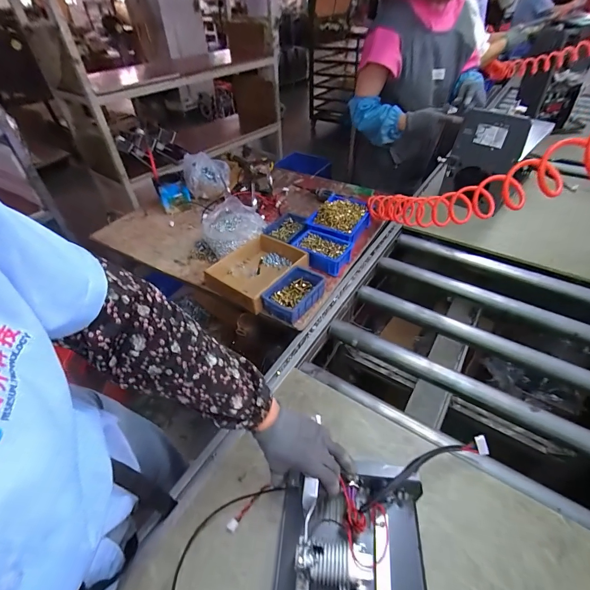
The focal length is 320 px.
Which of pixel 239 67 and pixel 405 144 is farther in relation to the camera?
pixel 239 67

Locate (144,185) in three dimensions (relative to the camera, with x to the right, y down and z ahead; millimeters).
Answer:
(-1009, -729, 2169)

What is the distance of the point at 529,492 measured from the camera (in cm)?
52.2

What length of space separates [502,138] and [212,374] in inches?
48.40

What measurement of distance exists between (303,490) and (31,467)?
0.341 metres

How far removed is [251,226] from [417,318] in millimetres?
519

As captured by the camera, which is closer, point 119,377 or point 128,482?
point 119,377

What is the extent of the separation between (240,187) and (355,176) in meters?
0.681

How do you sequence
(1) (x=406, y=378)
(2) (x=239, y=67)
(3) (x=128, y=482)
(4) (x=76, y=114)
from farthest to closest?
(2) (x=239, y=67)
(4) (x=76, y=114)
(1) (x=406, y=378)
(3) (x=128, y=482)

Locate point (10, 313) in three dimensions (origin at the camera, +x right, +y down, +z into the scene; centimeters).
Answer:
(-17.4, 1.2, 19.9)

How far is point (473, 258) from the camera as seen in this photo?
3.223 feet

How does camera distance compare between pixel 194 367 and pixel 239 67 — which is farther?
pixel 239 67

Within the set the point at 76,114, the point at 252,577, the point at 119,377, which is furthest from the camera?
the point at 76,114

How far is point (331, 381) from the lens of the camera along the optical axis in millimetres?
679

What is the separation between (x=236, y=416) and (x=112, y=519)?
180 millimetres

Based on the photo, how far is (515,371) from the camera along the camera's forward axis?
1050 mm

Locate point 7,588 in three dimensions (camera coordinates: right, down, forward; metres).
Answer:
(-0.145, 0.148, 0.164)

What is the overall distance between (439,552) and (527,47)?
207.2 centimetres

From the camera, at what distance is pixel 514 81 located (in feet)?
6.982

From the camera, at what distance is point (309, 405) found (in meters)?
0.623

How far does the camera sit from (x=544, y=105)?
63.45 inches

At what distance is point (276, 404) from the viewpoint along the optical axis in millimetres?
471

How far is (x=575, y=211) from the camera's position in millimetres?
1056
